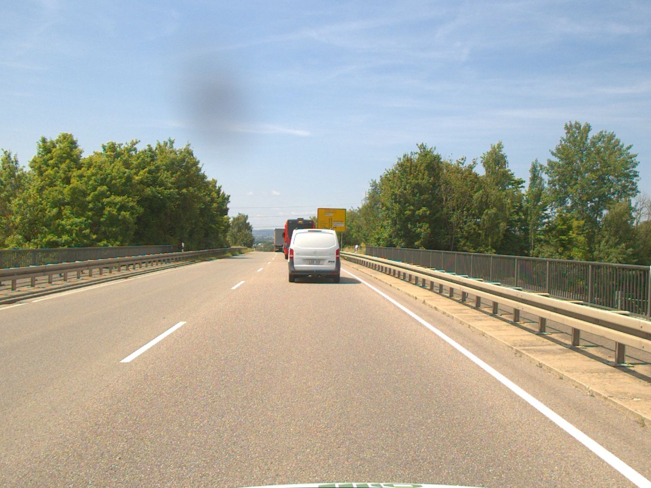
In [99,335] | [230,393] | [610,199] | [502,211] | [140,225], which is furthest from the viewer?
[610,199]

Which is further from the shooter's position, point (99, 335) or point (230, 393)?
point (99, 335)

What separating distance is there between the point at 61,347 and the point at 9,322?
12.3ft

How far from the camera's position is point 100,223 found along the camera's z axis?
40479 mm

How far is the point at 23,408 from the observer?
603cm

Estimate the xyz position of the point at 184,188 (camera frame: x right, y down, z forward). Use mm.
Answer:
(-12298, -4608, 57627)

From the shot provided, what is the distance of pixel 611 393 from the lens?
20.7ft

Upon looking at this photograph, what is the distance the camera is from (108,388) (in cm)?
679

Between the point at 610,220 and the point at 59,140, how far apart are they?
50.7 metres

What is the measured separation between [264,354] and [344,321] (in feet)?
12.5

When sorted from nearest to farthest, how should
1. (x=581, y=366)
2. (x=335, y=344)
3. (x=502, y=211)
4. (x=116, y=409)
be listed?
(x=116, y=409) → (x=581, y=366) → (x=335, y=344) → (x=502, y=211)

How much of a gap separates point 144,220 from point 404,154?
69.8 feet

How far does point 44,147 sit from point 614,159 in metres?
53.7

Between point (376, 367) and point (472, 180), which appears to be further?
point (472, 180)

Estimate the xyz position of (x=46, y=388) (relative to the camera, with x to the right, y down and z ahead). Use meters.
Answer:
(-2.87, 1.42, 6.80)

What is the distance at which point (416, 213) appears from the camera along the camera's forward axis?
5042cm

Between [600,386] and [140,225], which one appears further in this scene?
[140,225]

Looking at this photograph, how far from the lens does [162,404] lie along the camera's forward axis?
6.13 m

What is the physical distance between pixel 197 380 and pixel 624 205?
6484 centimetres

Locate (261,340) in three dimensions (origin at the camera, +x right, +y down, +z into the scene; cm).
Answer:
(-97, 139, 997)

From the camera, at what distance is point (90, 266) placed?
2394 cm

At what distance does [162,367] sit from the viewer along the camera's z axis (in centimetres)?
788

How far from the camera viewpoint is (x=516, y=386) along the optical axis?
22.6ft
